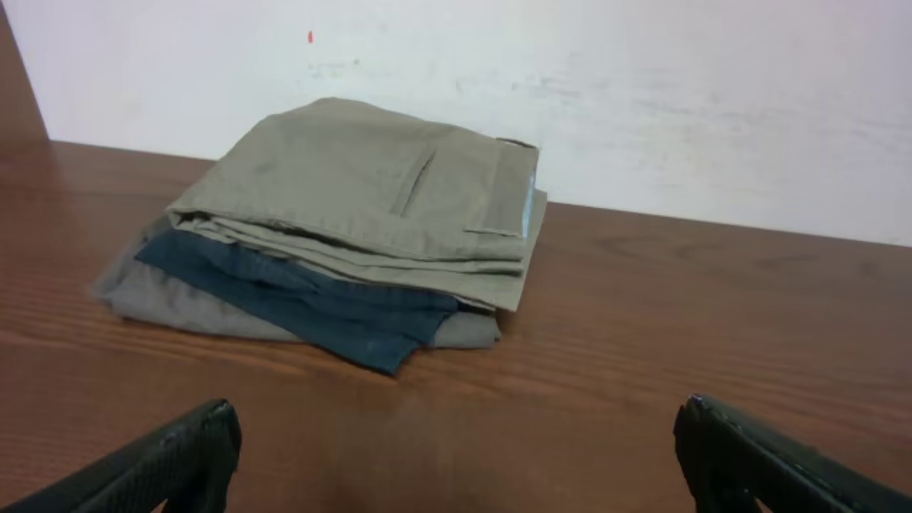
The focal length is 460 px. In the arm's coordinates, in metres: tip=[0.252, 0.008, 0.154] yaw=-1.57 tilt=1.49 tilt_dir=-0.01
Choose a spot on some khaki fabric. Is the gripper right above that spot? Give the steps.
Khaki fabric: at (396, 190)
Where the gripper would land: below the image
Error right in the image ≈ -0.046 m
Error up in the image ≈ 0.326 m
Image right, in the arm's axes = (cos(yaw), sin(yaw)) = (cos(-1.57), sin(-1.57)) = (0.001, -1.000)
Image up, in the arm's axes = (-sin(yaw), cos(yaw)) = (1.000, 0.001)
Move = error right · image right + error up · image up = -0.046 · (0.001, -1.000) + 0.326 · (1.000, 0.001) = (0.326, 0.046) m
Goal = tip + move = (0.252, 0.008) + (0.326, 0.046) = (0.578, 0.054) m
Length of the move = √(0.326² + 0.046²) = 0.329 m
Lined up (within 0.02 m)? 0.329 ≥ 0.02, so no
